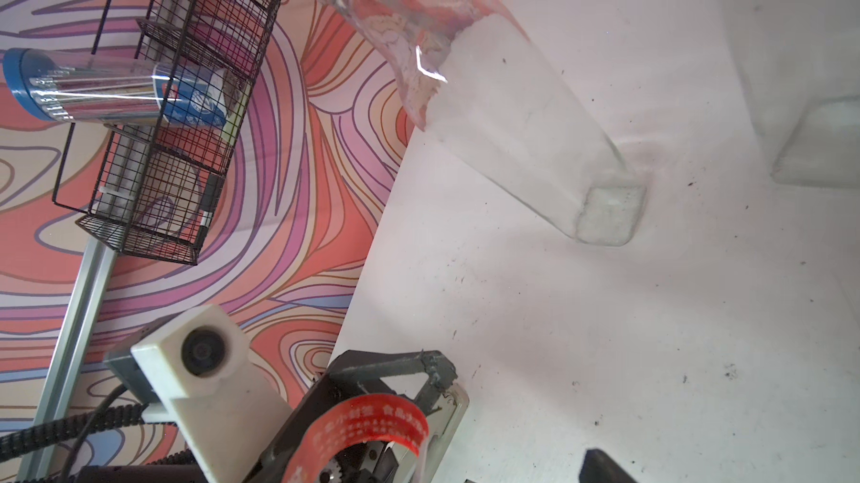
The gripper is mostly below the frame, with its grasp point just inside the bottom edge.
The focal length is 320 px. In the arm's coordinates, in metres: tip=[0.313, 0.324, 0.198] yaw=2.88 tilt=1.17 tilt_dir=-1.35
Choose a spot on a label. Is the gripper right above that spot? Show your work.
Label: at (349, 430)
Spot straight below the gripper: (661, 472)
Error right in the picture ≈ -0.020 m
Error up in the picture ≈ 0.009 m
Picture right, in the arm's axes = (cos(yaw), sin(yaw)) = (cos(2.88), sin(2.88)) = (-0.966, 0.259)
Picture up, in the arm's axes = (-sin(yaw), cos(yaw)) = (-0.259, -0.966)
Move = error right × picture right + error up × picture up = -0.020 × (-0.966, 0.259) + 0.009 × (-0.259, -0.966) = (0.017, -0.014) m
Goal = tip + move = (0.313, 0.324) + (0.017, -0.014) = (0.330, 0.310) m
Distance to move = √(0.017² + (-0.014)²) = 0.022 m
Lined up (within 0.02 m)? 0.022 ≥ 0.02, so no
